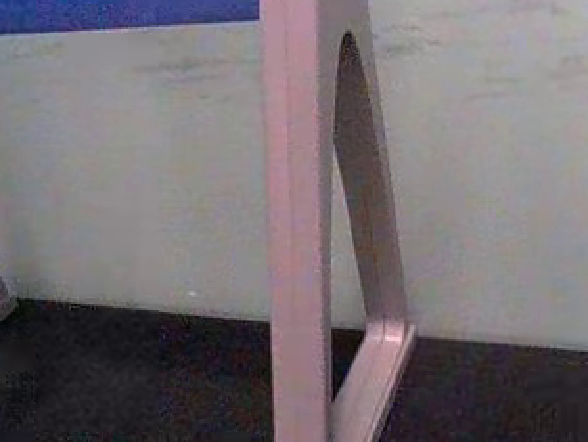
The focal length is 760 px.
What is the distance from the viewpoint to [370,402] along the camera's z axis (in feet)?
1.202

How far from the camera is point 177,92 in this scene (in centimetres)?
43.5

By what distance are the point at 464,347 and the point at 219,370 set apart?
138 mm

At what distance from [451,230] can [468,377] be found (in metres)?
0.079

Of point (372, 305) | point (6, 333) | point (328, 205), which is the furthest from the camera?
point (6, 333)

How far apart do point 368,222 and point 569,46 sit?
124mm

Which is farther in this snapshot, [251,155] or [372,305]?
[251,155]

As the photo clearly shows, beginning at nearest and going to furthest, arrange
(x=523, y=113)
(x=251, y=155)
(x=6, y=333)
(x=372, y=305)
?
(x=523, y=113) < (x=372, y=305) < (x=251, y=155) < (x=6, y=333)

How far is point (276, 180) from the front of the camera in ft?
0.883

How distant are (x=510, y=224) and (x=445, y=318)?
0.222ft

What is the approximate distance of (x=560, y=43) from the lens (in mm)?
361

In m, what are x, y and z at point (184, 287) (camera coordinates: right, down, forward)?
(-0.071, 0.044, 0.491)

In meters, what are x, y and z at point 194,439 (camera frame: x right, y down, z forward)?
(-0.050, 0.110, 0.371)

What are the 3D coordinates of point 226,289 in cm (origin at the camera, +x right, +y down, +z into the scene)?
(-4.3, 4.5, 48.1)

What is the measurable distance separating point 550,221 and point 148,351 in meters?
0.241

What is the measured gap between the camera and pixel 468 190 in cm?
39.9

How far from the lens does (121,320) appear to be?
0.488 metres

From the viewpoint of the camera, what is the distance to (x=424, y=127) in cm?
39.5

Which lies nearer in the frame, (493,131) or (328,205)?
(328,205)

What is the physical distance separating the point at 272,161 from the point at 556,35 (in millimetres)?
172

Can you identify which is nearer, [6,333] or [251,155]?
[251,155]

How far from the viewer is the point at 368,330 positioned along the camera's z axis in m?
0.413

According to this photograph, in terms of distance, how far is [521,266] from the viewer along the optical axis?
15.99 inches
